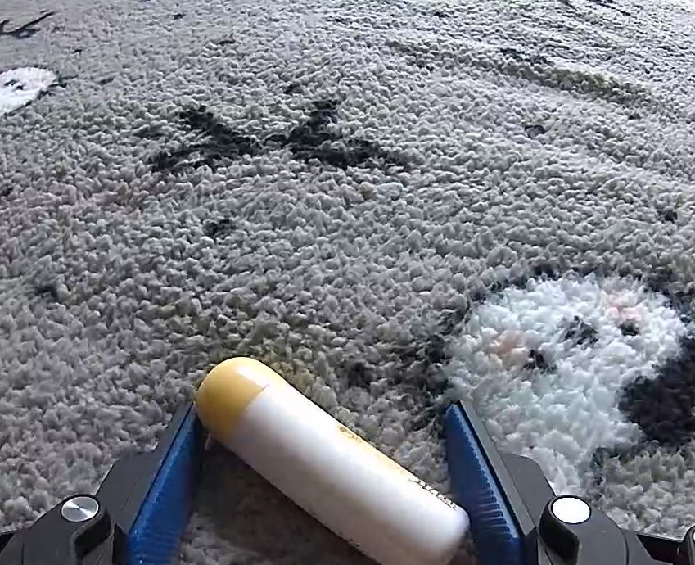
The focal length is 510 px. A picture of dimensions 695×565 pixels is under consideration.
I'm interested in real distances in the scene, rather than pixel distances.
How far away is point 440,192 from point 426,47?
0.367ft

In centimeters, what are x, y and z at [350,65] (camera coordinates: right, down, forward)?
(0.2, -10.0, 21.8)

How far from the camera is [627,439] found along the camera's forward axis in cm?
11.1

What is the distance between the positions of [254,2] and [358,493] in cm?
28.7

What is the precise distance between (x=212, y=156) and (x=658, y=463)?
0.173 meters

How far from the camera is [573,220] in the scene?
6.22 inches

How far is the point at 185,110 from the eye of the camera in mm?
193

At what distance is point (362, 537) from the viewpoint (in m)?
0.089

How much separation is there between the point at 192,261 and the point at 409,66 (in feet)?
0.474

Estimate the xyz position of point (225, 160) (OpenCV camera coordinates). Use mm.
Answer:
(-44, -44, 175)

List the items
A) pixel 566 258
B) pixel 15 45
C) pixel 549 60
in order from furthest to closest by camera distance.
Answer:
pixel 15 45 → pixel 549 60 → pixel 566 258

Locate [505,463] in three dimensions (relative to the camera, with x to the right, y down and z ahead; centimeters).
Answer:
(3.0, 3.4, 8.7)

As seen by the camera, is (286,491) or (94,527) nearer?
(94,527)

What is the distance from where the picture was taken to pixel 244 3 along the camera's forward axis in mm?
273

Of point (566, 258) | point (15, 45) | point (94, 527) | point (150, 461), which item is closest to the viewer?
point (94, 527)

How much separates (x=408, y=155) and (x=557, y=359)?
0.089 meters

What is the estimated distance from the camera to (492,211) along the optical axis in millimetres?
159

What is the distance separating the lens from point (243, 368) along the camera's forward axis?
0.107 m

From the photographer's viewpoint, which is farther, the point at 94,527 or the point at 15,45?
the point at 15,45

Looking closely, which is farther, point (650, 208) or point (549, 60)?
point (549, 60)

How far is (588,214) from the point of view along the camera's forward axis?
0.160 meters

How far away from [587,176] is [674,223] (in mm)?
39

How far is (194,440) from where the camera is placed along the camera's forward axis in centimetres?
10.2
